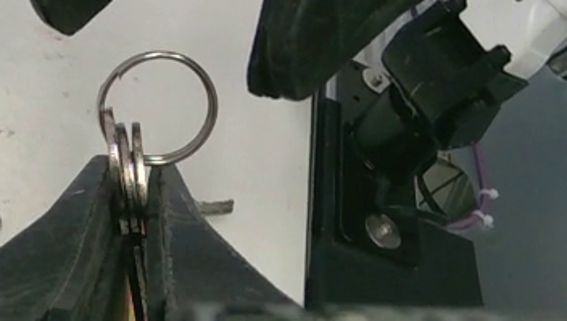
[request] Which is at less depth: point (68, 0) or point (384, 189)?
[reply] Point (68, 0).
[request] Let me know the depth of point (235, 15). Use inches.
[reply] 24.6 in.
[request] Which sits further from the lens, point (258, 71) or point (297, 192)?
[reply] Point (297, 192).
